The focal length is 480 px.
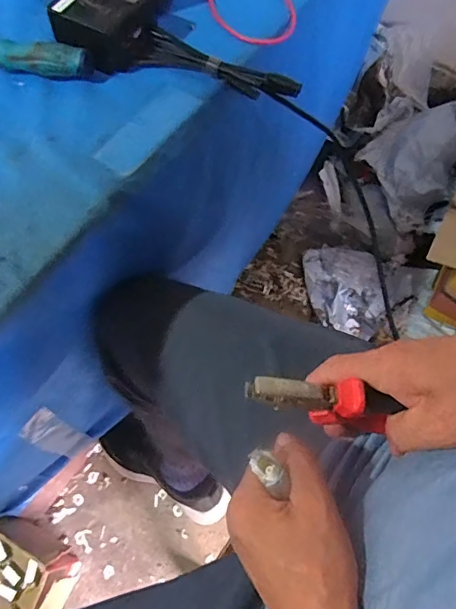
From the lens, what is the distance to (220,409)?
0.468m

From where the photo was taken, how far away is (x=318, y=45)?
81.6 cm

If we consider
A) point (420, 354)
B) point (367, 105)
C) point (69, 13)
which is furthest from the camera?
point (367, 105)

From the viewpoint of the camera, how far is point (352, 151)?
101.7cm

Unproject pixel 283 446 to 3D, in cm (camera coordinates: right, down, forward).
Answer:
(3.6, 9.2, 31.5)

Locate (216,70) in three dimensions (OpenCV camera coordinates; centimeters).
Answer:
(-1.1, -22.7, 45.6)

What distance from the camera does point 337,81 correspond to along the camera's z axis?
892 mm

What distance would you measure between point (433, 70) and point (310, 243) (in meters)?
0.430

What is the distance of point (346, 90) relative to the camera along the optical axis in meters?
0.913

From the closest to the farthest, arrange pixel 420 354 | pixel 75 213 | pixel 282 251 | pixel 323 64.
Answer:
pixel 420 354 < pixel 75 213 < pixel 323 64 < pixel 282 251

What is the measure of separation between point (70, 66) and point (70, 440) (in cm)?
48.9

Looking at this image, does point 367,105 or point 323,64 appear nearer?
point 323,64

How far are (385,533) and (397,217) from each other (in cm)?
85.6

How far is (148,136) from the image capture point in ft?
1.398

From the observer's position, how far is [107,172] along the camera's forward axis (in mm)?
411

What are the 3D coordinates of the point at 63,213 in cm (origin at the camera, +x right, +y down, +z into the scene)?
(-13.5, -7.5, 39.0)

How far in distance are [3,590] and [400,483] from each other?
0.794 metres

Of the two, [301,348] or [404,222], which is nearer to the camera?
[301,348]

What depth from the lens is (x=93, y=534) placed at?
86.9 centimetres

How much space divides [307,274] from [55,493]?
66.9 cm

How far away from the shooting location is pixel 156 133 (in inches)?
16.81

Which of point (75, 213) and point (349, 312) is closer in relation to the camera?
point (75, 213)

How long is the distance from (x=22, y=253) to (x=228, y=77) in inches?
10.04
